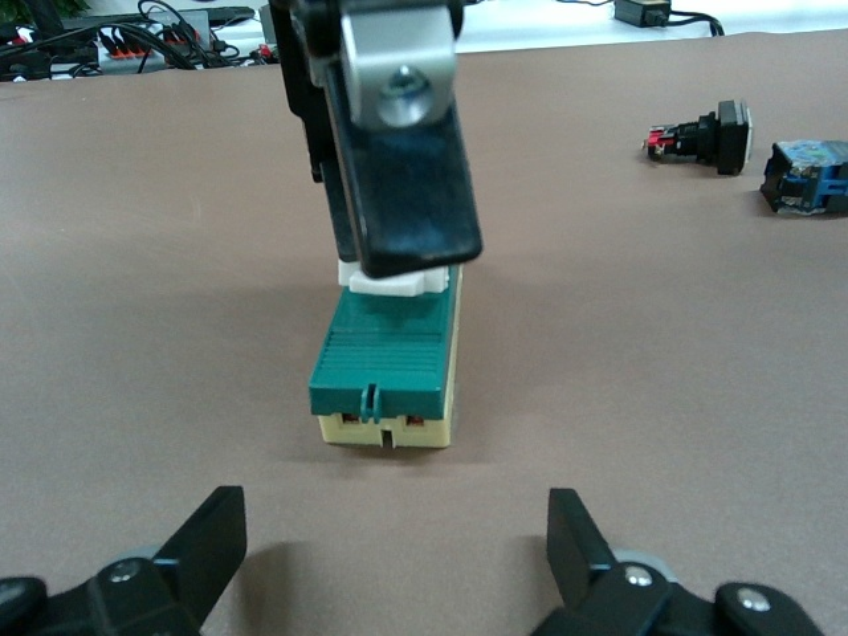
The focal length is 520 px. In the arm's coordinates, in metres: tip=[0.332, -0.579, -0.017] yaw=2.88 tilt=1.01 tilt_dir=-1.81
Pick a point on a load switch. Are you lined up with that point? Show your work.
Load switch: at (388, 365)
Going straight down, the gripper lands at: (395, 517)
Gap right in the image ≈ 0.000 m
Gap up in the image ≈ 0.034 m
Image right, in the arm's axes = (cos(yaw), sin(yaw)) = (cos(2.88), sin(2.88)) = (-0.966, 0.259)
Image up, in the arm's axes = (-sin(yaw), cos(yaw)) = (-0.259, -0.966)
Move = gap right · image right + gap up · image up = 0.000 · (-0.966, 0.259) + 0.034 · (-0.259, -0.966) = (-0.009, -0.033) m
Target = tip + move = (0.332, -0.579) + (-0.009, -0.033) = (0.323, -0.612) m
Length of the move = √((-0.009)² + (-0.033)²) = 0.034 m
Lined up (within 0.02 m)? 0.034 ≥ 0.02, so no
